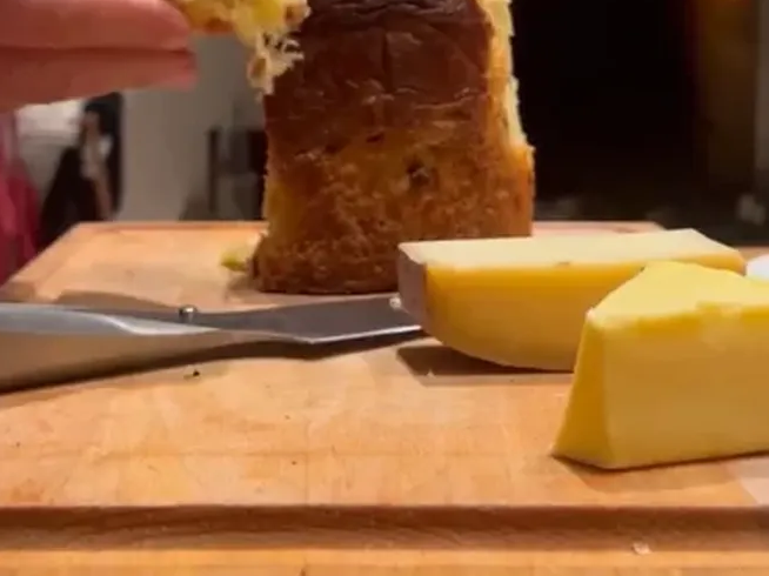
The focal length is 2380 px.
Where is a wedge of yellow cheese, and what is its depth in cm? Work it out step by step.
Pixel: (534, 288)
Opposite edges: (407, 308), (739, 254)
Apparent span = sqrt((739 - 407)^2 + (308 - 254)^2) = 336 px
Actual span: about 10.5 cm
Distance from the camera = focal length * actual span / apparent span = 2380 * 10.5 / 336 = 74.4 cm
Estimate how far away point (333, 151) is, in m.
0.909
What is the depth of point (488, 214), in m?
0.913
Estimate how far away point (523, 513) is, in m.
0.624
